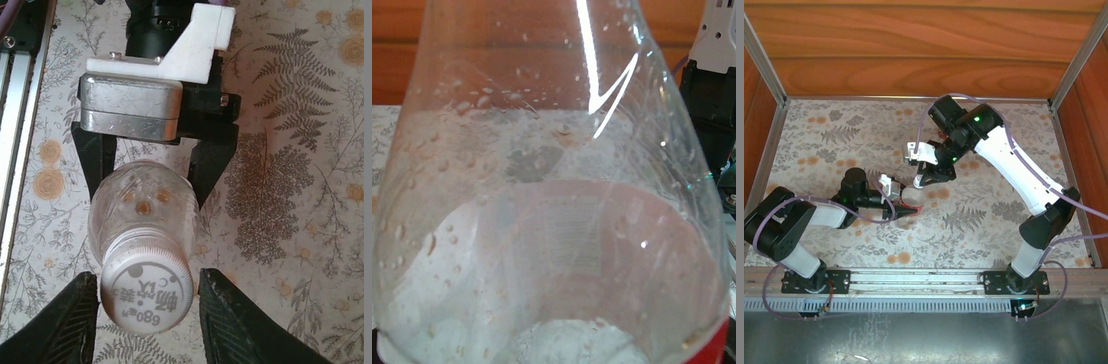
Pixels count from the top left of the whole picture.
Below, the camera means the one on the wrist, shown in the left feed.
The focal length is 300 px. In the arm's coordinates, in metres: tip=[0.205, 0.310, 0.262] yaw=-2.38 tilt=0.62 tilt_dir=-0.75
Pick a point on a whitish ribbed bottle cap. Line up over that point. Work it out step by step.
Whitish ribbed bottle cap: at (144, 292)
Where the gripper would land: (148, 283)
Gap right in the picture ≈ -0.001 m
Gap up in the picture ≈ -0.002 m
Picture right, in the arm's axes = (cos(yaw), sin(yaw)) = (cos(-2.38), sin(-2.38)) = (-0.724, -0.690)
Picture up, in the arm's axes = (-sin(yaw), cos(yaw)) = (0.690, -0.724)
Move = gap right · picture right + gap up · picture up = -0.001 · (-0.724, -0.690) + (-0.002) · (0.690, -0.724) = (-0.001, 0.002) m
New position = tip + move = (0.205, 0.310) + (-0.001, 0.002) = (0.204, 0.312) m
Distance to move = √((-0.001)² + 0.002²) = 0.002 m
Lined up before the move (within 0.02 m)? 0.002 < 0.02, so yes
